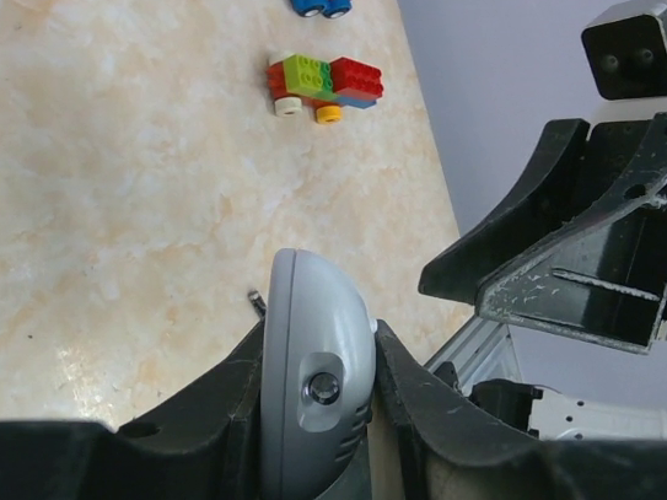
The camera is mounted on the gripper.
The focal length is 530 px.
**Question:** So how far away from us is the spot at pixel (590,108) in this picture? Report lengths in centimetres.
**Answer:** 73.1 cm.

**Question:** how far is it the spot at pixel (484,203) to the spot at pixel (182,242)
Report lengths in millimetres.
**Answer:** 548 mm.

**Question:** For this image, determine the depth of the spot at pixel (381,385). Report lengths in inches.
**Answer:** 3.9 in.

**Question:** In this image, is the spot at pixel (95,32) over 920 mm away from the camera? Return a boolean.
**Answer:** False

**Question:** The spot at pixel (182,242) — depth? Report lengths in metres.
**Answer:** 0.440 m.

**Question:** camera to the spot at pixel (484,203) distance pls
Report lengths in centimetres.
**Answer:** 84.5 cm.

